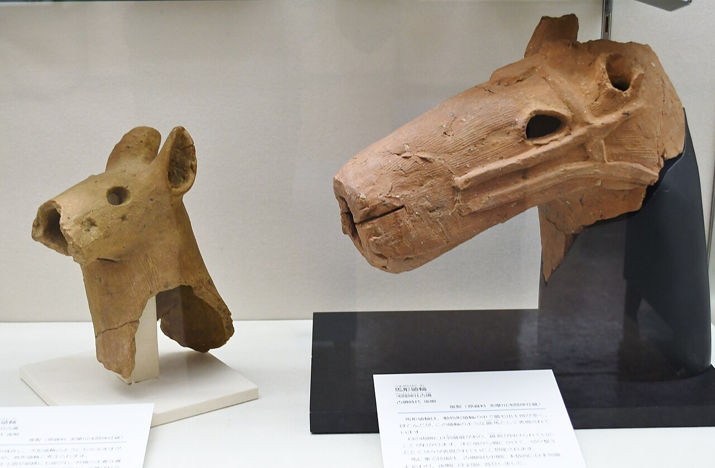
**Need to know how long the white display base plate at 166,391 is before moving on.**
245 mm, roughly.

